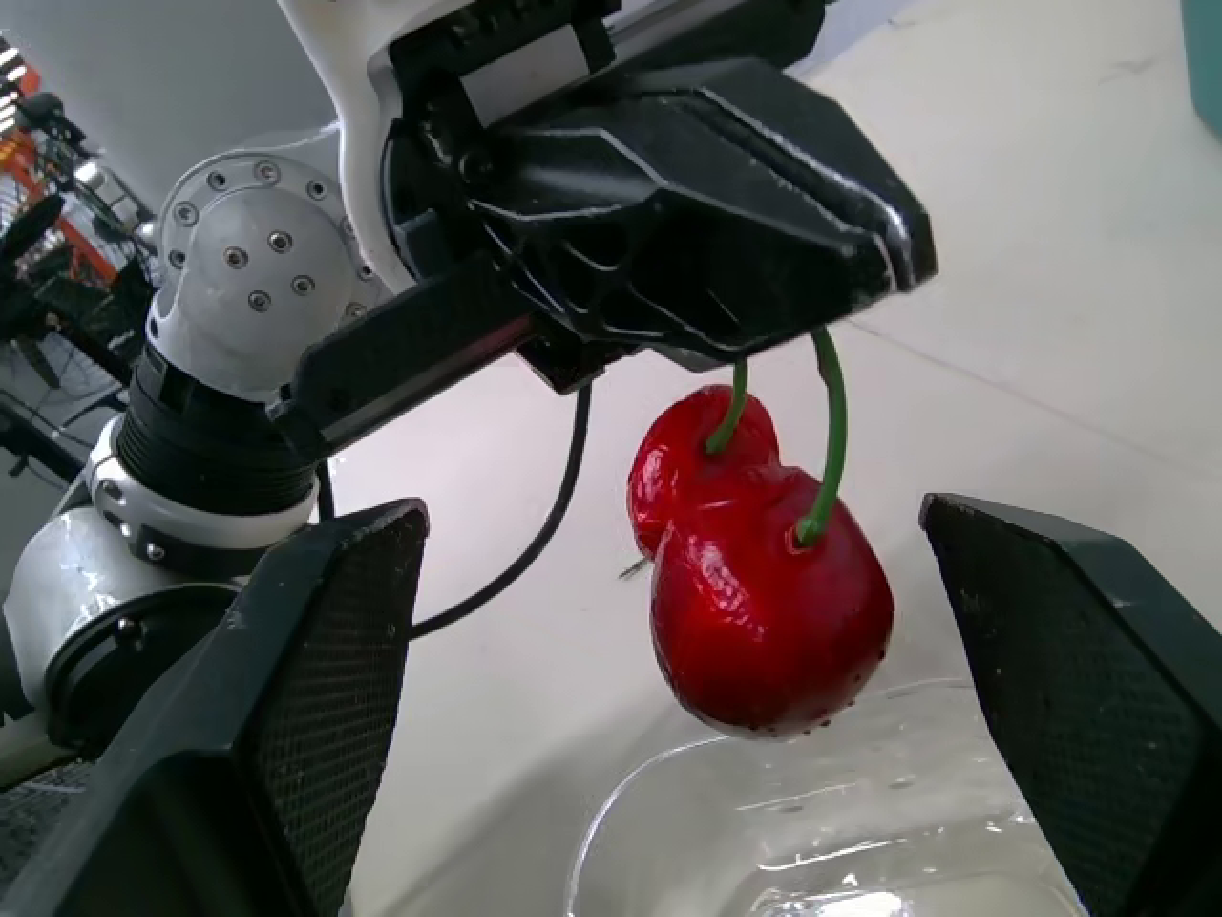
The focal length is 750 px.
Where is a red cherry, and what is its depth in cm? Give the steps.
Location: (770, 625)
Opposite edges: (772, 467), (772, 734)
Size in the image = 734 - 467 = 267 px
Real size ≈ 3.2 cm
Distance = focal length · real size / size in the image = 750 · 3.2 / 267 = 9.0 cm
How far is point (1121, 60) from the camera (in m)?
0.49
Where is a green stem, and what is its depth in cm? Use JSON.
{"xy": [812, 524], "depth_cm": 8.5}
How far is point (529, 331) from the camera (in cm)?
11.9
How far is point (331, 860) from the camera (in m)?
0.07
